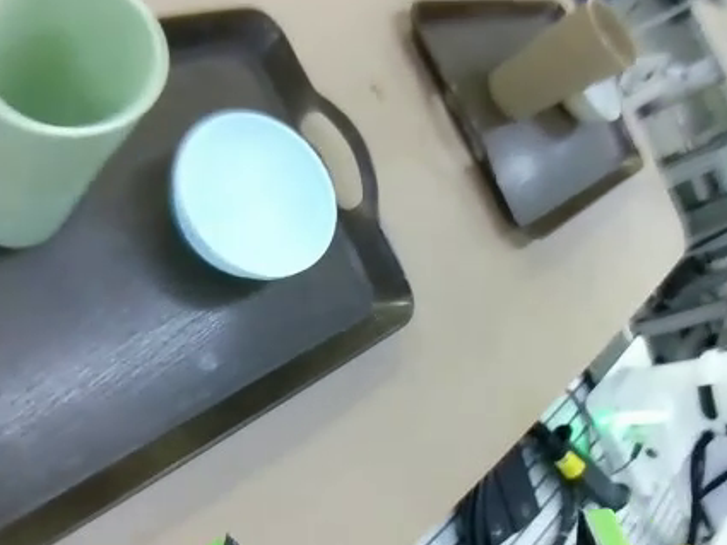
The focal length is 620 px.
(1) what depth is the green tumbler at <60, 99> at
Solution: It's about 302 millimetres away.
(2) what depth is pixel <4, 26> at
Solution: It's about 231 millimetres away.
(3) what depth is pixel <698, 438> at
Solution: It's about 874 millimetres away.
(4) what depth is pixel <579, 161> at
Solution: It's about 779 millimetres away.
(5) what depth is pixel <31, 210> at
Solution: It's about 279 millimetres away.
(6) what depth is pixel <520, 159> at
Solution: It's about 686 millimetres away.
